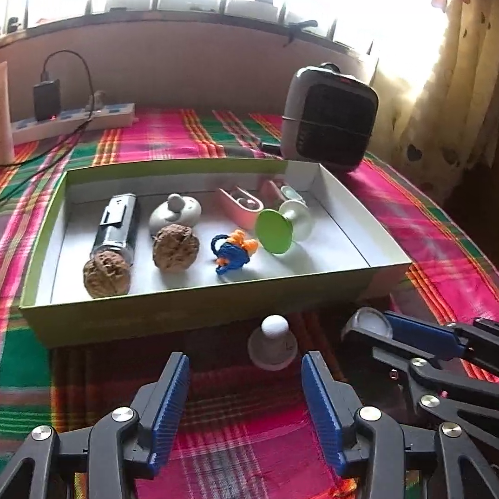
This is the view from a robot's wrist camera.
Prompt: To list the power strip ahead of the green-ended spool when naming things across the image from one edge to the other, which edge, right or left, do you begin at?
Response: left

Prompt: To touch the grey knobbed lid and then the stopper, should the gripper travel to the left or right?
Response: right

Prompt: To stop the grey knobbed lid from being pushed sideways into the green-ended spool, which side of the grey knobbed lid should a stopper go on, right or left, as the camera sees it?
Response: right

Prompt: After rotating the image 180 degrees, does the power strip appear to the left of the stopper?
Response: no

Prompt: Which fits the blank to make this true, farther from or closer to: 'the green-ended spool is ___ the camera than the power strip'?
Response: closer to

